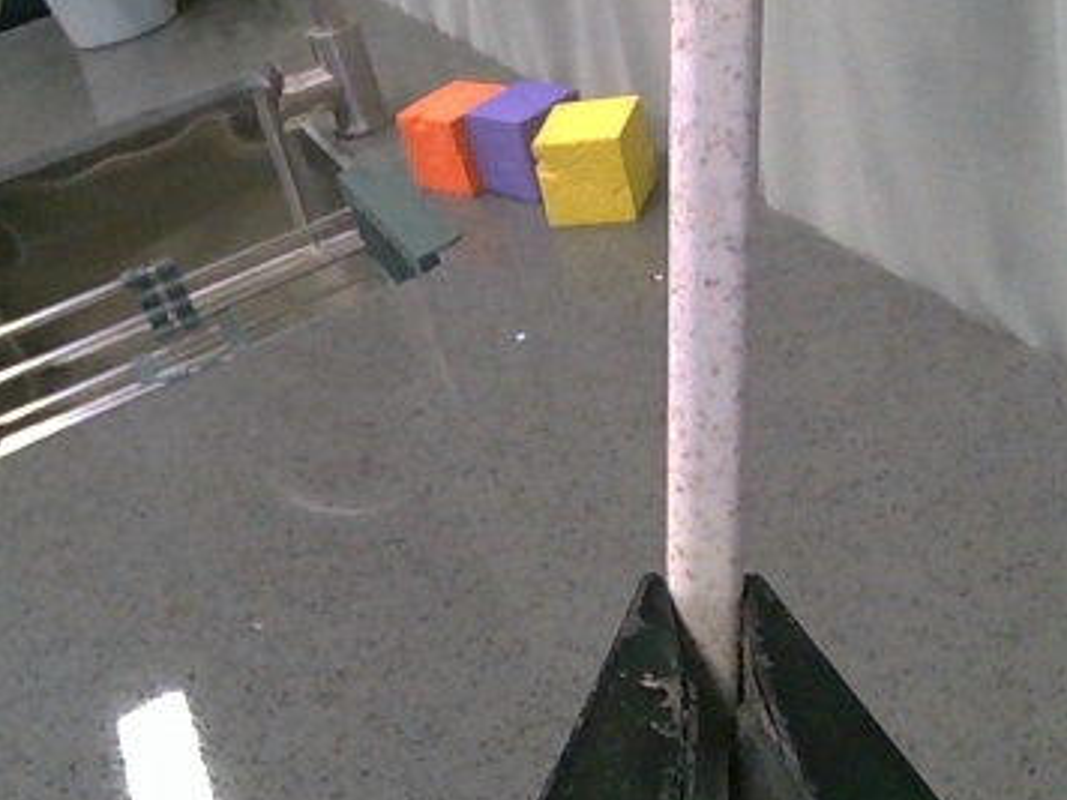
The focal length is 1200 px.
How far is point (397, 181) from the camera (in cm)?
87.2
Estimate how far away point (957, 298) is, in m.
0.599
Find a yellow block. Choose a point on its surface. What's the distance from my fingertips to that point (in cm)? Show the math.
Where the fingertips would meet: pixel (667, 612), depth ≈ 10.0 cm
Yellow block: pixel (594, 142), depth ≈ 71.9 cm
Ahead = object depth - fingertip depth = 71.9 - 10.0 = 61.9 cm
Right of the fingertips ≈ 0.5 cm
Down from the fingertips ≈ -14.4 cm
Total distance = √(ahead² + right² + down²) = √(61.9² + 0.5² + (-14.4)²) = 63.6 cm
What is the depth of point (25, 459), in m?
0.680
